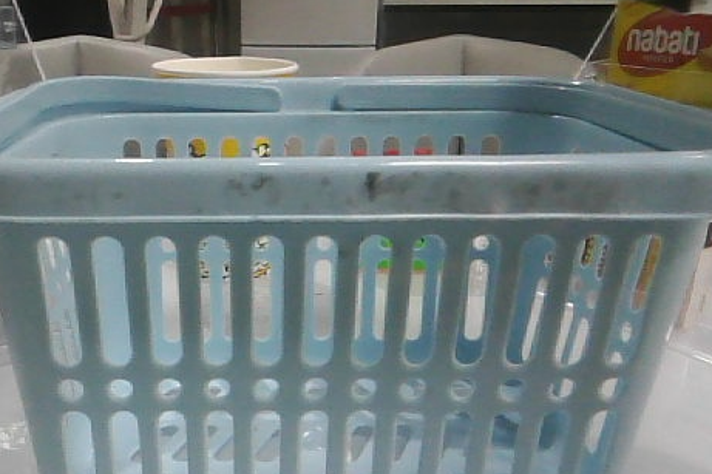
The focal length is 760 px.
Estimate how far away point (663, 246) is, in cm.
27.0
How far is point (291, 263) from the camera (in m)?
0.272
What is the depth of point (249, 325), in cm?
28.3
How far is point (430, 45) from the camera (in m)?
1.167
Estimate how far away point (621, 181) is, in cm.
23.9
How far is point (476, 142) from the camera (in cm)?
44.5
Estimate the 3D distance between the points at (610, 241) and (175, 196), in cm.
15.3
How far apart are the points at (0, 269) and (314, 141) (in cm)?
22.6
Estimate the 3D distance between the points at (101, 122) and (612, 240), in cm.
29.0
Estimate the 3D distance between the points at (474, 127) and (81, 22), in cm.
192.9
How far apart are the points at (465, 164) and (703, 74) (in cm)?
46.3
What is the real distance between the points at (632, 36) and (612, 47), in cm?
1.8
